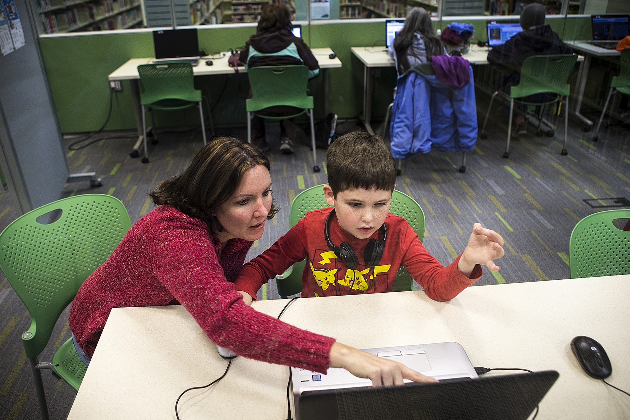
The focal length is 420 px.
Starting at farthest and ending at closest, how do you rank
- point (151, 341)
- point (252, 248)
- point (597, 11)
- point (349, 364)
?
point (597, 11) → point (252, 248) → point (151, 341) → point (349, 364)

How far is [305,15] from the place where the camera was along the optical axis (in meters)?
3.96

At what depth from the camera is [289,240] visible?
1.23 meters

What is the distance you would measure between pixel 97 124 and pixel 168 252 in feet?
12.4

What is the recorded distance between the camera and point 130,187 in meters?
3.13

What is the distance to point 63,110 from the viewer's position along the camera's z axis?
3.97 m

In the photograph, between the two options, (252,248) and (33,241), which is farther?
(252,248)

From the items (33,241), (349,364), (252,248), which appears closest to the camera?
(349,364)

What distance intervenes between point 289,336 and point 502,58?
3.46 m

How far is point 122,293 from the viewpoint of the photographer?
40.0 inches

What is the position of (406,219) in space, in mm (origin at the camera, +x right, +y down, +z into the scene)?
(303, 32, 1397)

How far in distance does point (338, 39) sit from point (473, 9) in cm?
134

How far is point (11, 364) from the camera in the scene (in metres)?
1.69

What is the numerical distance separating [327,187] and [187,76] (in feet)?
8.28

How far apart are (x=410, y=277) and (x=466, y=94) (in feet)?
6.56

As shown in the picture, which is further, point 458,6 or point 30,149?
point 458,6

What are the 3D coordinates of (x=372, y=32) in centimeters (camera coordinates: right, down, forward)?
(55, -169, 403)

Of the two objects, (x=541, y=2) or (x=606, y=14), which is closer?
(x=606, y=14)

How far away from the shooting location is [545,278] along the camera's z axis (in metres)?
2.15

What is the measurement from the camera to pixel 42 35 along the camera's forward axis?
12.3 ft

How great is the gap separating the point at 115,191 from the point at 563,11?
386 cm

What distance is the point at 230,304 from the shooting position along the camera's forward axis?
0.80m

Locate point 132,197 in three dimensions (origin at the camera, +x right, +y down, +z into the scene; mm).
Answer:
(-1278, -91, 2976)
